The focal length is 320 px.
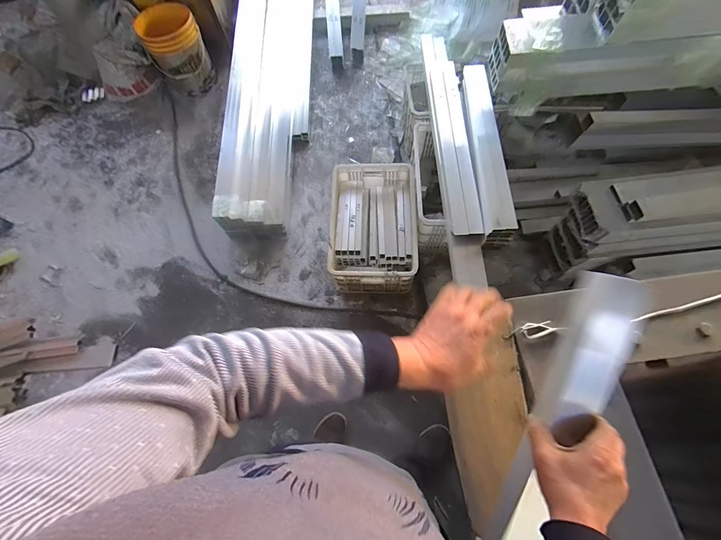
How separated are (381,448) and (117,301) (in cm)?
129.5

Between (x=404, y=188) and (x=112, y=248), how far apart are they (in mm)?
1365

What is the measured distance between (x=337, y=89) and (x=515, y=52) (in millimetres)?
1051

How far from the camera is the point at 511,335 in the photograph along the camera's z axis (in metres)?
0.63

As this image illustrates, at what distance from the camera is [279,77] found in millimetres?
1602

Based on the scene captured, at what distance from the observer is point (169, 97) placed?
173.1 centimetres

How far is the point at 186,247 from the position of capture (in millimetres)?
1557

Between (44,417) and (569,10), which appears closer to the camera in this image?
(44,417)

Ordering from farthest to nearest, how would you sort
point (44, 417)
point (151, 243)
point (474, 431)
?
point (151, 243) > point (474, 431) > point (44, 417)

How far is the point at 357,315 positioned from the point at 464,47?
1.56m

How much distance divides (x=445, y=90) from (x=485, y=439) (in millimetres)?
1287

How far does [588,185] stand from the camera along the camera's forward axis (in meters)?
1.06

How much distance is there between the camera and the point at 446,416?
121.1 cm

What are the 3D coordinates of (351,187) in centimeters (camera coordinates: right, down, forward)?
(-3.9, -35.5, 137.3)

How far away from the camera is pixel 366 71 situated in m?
1.82

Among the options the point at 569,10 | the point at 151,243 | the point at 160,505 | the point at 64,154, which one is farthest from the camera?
the point at 64,154

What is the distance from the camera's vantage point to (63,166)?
5.267ft

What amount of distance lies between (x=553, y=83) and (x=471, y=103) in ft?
0.91

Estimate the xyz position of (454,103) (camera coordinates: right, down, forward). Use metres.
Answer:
(0.381, -0.677, 1.302)

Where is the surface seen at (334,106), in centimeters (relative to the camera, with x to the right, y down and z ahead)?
(-14.2, -89.5, 174.7)

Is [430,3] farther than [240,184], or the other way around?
[430,3]

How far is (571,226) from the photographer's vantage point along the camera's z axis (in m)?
1.18

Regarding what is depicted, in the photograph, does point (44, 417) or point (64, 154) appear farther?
point (64, 154)
